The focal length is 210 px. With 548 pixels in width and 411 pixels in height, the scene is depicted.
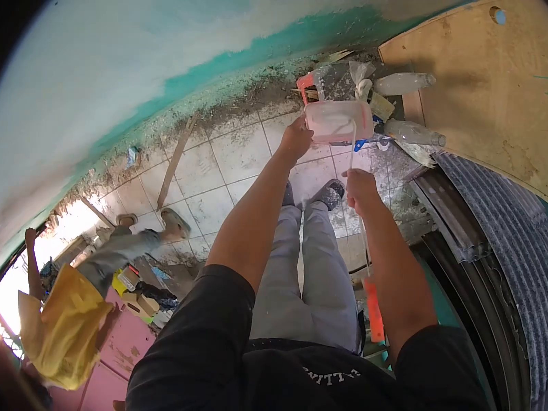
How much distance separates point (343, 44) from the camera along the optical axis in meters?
0.72

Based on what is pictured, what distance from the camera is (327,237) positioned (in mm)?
888

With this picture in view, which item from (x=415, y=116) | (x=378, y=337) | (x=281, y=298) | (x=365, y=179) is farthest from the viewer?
(x=415, y=116)

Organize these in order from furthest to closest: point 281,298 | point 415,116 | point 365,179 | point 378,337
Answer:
point 415,116, point 281,298, point 365,179, point 378,337

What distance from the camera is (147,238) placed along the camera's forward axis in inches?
42.41

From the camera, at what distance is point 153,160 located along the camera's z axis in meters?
1.15

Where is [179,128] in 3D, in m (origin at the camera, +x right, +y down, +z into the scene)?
(-0.551, -0.442, 1.068)

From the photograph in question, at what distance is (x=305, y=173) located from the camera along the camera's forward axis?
111.2 centimetres

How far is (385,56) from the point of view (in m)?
0.73

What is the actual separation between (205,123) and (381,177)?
1023 mm

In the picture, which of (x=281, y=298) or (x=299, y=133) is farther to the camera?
(x=281, y=298)

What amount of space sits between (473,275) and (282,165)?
1013 millimetres

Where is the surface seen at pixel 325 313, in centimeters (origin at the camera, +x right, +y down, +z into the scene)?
(13.8, 30.6, 52.8)

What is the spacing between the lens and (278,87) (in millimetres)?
937

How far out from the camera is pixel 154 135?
1091 mm

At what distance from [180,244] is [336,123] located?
1276mm

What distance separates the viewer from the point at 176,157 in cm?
114.0

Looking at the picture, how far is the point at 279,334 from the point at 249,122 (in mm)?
953

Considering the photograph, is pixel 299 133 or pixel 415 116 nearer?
pixel 299 133

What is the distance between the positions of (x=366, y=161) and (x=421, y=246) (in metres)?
1.07

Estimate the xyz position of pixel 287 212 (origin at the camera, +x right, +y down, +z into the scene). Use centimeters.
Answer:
(7.0, 3.6, 109.7)

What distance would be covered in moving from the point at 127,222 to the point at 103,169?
0.46 metres
